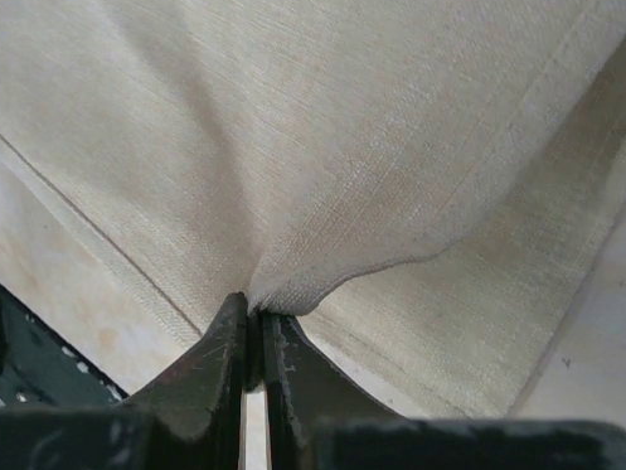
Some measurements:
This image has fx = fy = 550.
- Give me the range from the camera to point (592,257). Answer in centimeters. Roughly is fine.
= 14
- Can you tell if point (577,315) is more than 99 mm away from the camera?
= yes
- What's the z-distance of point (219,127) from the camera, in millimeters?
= 201
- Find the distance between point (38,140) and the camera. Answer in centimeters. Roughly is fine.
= 27
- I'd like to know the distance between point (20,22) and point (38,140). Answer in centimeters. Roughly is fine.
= 6
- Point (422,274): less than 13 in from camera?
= yes
